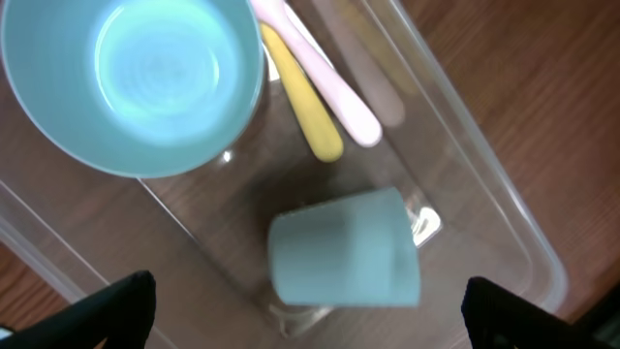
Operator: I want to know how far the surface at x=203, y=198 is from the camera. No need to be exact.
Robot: roughly 9 inches
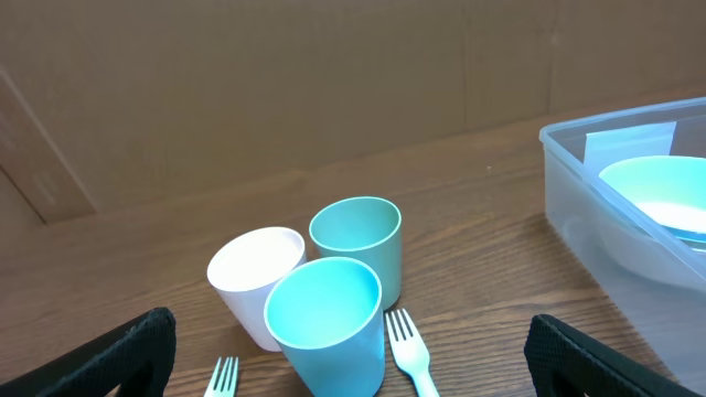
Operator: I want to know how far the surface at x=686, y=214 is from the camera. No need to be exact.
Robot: roughly 13 inches
